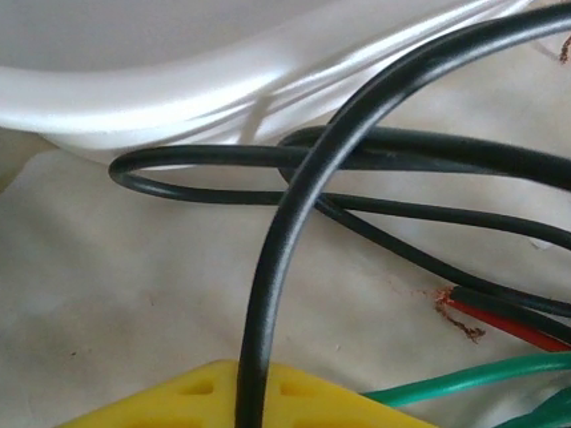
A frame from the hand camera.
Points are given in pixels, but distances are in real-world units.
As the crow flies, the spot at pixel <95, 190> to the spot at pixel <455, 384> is 8.8 centimetres.
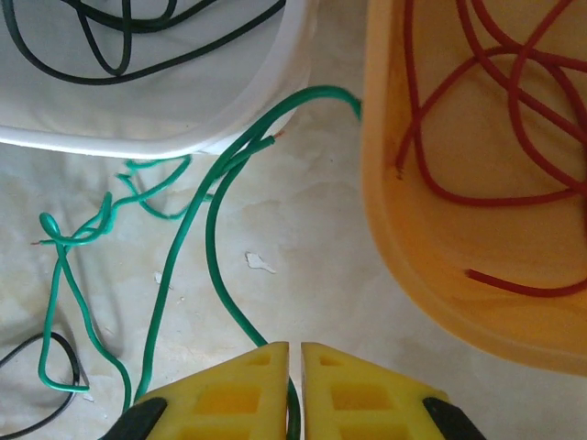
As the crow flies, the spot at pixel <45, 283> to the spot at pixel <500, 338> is 22.2 centimetres.
